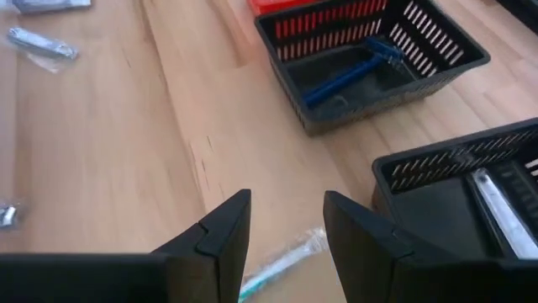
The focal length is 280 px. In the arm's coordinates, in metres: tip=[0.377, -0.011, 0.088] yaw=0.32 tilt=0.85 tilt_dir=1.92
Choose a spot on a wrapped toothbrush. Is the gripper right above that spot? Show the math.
Wrapped toothbrush: pixel (282, 265)
Spot straight below the gripper: (285, 245)
Offset right in the image: about -0.003 m
Offset up in the image: about -0.014 m
Image right, in the arm's axes = (cos(yaw), sin(yaw)) = (cos(0.32), sin(0.32)) = (0.949, 0.315)
Image up, in the arm's axes = (-sin(yaw), cos(yaw)) = (-0.315, 0.949)
Move = offset right * image right + offset up * image up = -0.003 * (0.949, 0.315) + (-0.014) * (-0.315, 0.949) = (0.002, -0.014) m
Goal = tip + move = (0.377, -0.011) + (0.002, -0.014) = (0.379, -0.025) m
Length of the move = sqrt(0.002^2 + (-0.014)^2) = 0.014 m
Lined up (within 0.02 m)? 0.014 < 0.02, so yes
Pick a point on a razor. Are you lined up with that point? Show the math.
Razor: pixel (349, 75)
Spot straight below the gripper: (285, 245)
Offset right in the image: about 0.062 m
Offset up in the image: about 0.150 m
Image right, in the arm's axes = (cos(yaw), sin(yaw)) = (cos(0.32), sin(0.32)) = (0.949, 0.315)
Image up, in the arm's axes = (-sin(yaw), cos(yaw)) = (-0.315, 0.949)
Move = offset right * image right + offset up * image up = 0.062 * (0.949, 0.315) + 0.150 * (-0.315, 0.949) = (0.012, 0.162) m
Goal = tip + move = (0.377, -0.011) + (0.012, 0.162) = (0.389, 0.151) m
Length of the move = sqrt(0.012^2 + 0.162^2) = 0.162 m
Lined up (within 0.02 m)? 0.162 >= 0.02, so no
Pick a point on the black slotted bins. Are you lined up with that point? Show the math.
Black slotted bins: pixel (437, 58)
Spot straight below the gripper: (285, 245)
Offset right in the image: about 0.137 m
Offset up in the image: about 0.153 m
Image right, in the arm's axes = (cos(yaw), sin(yaw)) = (cos(0.32), sin(0.32)) = (0.949, 0.315)
Image up, in the arm's axes = (-sin(yaw), cos(yaw)) = (-0.315, 0.949)
Move = offset right * image right + offset up * image up = 0.137 * (0.949, 0.315) + 0.153 * (-0.315, 0.949) = (0.082, 0.188) m
Goal = tip + move = (0.377, -0.011) + (0.082, 0.188) = (0.459, 0.177) m
Length of the move = sqrt(0.082^2 + 0.188^2) = 0.205 m
Lined up (within 0.02 m)? 0.205 >= 0.02, so no
